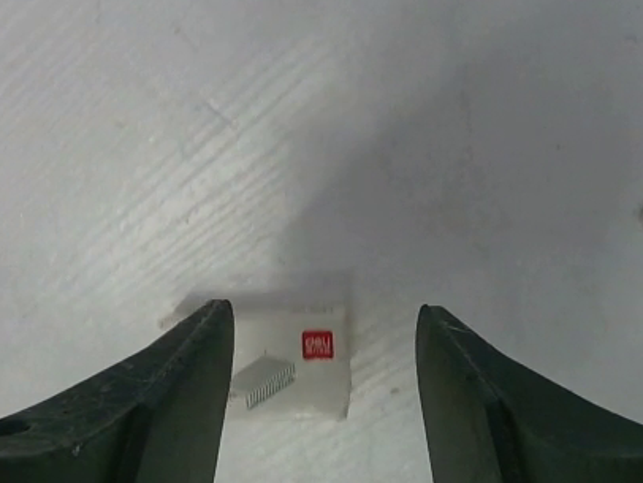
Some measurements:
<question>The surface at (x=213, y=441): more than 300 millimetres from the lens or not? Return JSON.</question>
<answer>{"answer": false}</answer>
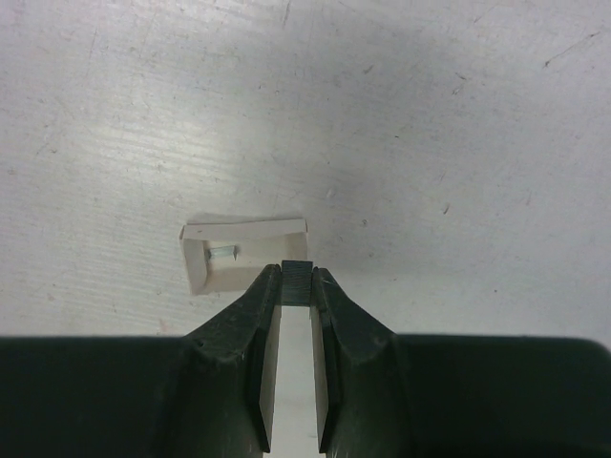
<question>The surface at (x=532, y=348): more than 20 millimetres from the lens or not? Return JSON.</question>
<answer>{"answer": true}</answer>
